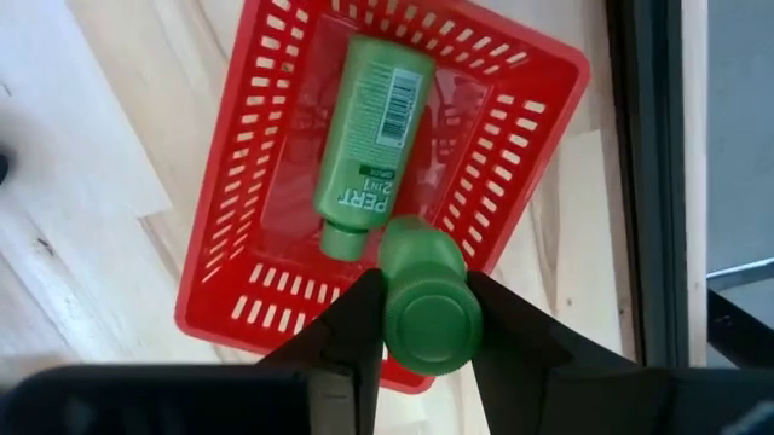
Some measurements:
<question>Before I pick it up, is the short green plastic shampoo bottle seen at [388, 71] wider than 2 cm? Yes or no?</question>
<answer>yes</answer>
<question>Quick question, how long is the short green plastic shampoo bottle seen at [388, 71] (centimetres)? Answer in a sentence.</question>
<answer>Lengthwise, the short green plastic shampoo bottle seen at [388, 71] comes in at around 9.6 cm.</answer>
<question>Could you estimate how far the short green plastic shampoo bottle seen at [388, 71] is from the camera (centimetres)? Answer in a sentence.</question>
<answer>From where the picture was taken, the short green plastic shampoo bottle seen at [388, 71] is about 15.7 cm away.</answer>
